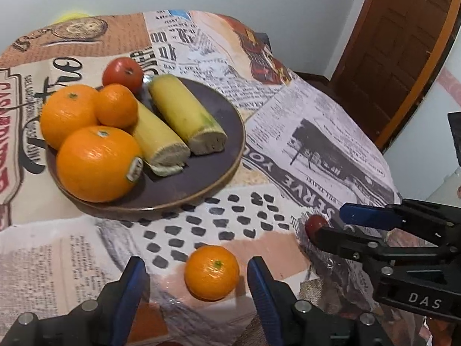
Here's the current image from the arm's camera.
Determine if the tomato at x=123, y=71 sits right or left of the smaller orange at x=212, y=271 in the picture. Answer in JSON.
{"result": "left"}

The dark round plate at x=204, y=175 is the goal: which vertical direction on screen gets the smaller orange at x=212, y=271 there? Answer in JSON.
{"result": "up"}

Which direction on screen, down or up, brings the tomato at x=123, y=71 to the dark round plate at x=204, y=175? Answer in JSON.
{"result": "down"}

Suppose the fingers open to 20 mm. Is the smaller orange at x=212, y=271 narrow enough to slip between them? Answer in JSON.
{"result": false}

